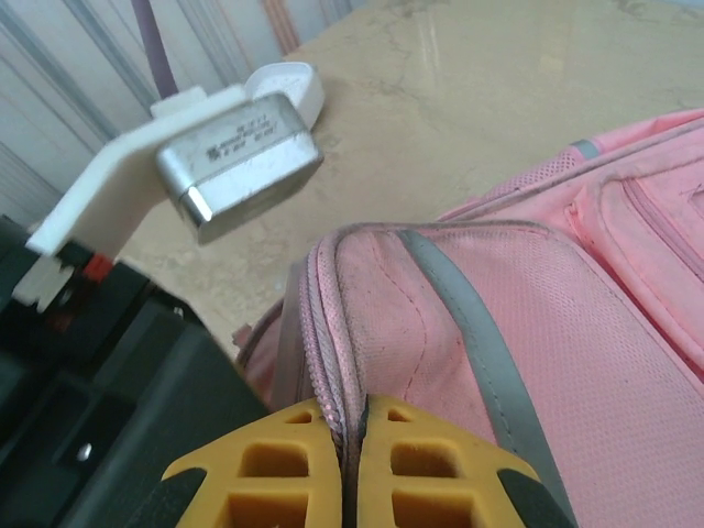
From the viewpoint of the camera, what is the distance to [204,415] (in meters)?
0.092

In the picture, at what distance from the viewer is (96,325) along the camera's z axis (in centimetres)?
9.6

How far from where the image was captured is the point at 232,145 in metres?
0.123

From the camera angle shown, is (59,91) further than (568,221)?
Yes

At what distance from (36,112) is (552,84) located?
0.602m

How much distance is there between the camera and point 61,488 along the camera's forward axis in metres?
0.088

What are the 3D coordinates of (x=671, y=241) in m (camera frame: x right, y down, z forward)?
(0.165, -0.010, 0.219)

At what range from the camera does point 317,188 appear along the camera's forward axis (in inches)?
17.10

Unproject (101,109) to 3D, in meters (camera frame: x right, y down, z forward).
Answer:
(-0.331, -0.203, 0.575)

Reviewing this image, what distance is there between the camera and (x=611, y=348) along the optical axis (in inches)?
7.50

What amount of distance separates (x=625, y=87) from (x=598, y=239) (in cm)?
25.7

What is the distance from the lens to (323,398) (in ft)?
0.258

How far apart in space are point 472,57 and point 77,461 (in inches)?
20.44

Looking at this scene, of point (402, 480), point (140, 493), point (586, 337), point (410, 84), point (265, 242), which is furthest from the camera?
point (410, 84)

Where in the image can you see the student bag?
(528, 340)

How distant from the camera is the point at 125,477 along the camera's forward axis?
86 mm

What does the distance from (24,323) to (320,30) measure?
699mm

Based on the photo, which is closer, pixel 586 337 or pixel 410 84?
pixel 586 337
